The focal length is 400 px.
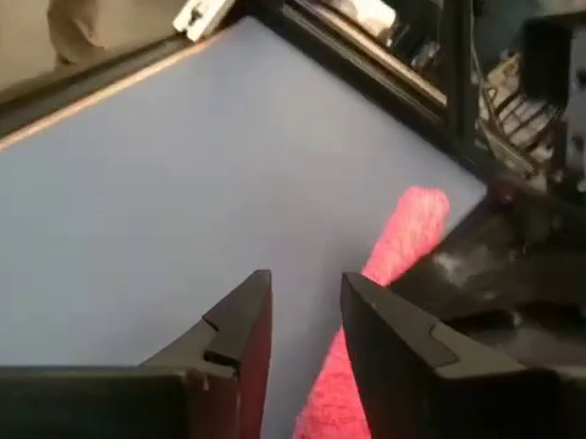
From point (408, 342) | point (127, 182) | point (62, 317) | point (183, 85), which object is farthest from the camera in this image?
point (183, 85)

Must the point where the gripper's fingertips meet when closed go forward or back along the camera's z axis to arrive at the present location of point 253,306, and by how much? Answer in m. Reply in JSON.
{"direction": "back", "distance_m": 0.030}

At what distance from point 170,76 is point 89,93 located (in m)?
0.058

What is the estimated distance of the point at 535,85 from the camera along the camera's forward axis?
14.8cm

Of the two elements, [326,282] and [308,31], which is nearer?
[326,282]

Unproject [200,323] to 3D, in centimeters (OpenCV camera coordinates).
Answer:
(-1.7, 2.0, 7.2)

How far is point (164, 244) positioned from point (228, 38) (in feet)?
0.725

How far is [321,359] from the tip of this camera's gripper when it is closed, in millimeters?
67

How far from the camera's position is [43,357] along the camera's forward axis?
0.106 meters

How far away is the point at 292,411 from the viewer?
14.2cm

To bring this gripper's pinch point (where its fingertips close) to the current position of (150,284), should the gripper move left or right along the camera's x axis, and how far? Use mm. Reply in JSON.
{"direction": "left", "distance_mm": 55}

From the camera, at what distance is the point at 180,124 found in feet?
0.687

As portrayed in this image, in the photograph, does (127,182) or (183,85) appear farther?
(183,85)

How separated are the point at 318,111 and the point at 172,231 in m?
0.184

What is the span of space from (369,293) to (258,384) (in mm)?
31

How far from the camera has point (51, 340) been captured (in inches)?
4.33

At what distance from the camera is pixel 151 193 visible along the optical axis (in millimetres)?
168

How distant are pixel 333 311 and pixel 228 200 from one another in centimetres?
7.3

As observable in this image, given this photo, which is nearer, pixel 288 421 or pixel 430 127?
pixel 288 421

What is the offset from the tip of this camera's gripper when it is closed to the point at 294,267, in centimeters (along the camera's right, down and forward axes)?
(-0.3, 0.4, 7.8)

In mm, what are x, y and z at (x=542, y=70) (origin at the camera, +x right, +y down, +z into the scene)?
(89, -54, 147)

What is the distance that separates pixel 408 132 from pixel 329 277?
23.2 centimetres

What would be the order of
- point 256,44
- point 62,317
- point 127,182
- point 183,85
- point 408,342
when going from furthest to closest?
point 256,44, point 183,85, point 127,182, point 62,317, point 408,342

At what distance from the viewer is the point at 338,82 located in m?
0.372

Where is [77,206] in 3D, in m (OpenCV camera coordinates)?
(-0.082, -0.005, 0.143)

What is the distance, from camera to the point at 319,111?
0.308 metres

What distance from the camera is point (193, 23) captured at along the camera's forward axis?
287mm
